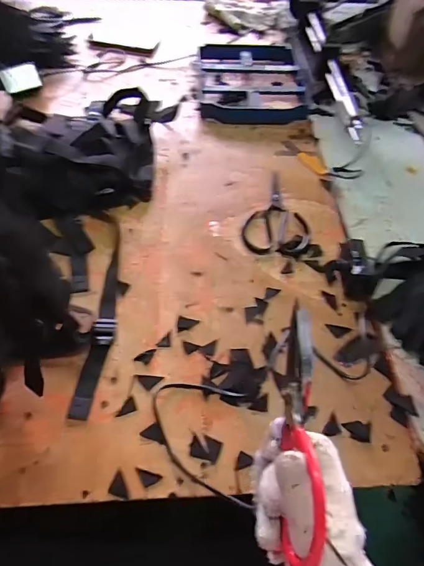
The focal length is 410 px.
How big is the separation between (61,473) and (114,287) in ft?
0.781

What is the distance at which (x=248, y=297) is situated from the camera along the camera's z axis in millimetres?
568

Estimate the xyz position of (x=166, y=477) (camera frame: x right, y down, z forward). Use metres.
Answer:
(-0.049, 0.209, 0.436)

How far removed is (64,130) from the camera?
2.178ft

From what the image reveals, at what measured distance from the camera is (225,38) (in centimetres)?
94.9

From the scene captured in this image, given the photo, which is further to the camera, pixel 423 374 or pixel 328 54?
pixel 328 54

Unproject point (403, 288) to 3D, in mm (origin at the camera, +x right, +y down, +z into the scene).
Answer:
(261, 7, 554)

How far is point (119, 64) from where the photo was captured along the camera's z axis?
893 mm

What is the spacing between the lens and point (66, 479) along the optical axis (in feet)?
1.414

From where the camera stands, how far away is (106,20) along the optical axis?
1013mm

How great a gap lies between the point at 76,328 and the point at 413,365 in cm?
42.6

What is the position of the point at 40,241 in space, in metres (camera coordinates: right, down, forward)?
(-0.248, -0.060, 0.587)

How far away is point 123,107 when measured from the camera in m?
0.821

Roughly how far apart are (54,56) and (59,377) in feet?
2.431

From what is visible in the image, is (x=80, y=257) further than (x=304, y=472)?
Yes

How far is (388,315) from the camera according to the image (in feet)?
1.785

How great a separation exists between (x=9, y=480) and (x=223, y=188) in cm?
50.7

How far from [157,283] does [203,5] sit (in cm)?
84.0

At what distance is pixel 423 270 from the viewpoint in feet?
1.812

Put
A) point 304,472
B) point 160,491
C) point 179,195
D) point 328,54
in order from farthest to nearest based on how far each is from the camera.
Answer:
point 328,54
point 179,195
point 160,491
point 304,472

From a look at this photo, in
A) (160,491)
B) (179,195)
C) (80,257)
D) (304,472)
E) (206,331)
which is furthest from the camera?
(179,195)

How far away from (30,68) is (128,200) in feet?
1.228

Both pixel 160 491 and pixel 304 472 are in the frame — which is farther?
pixel 160 491
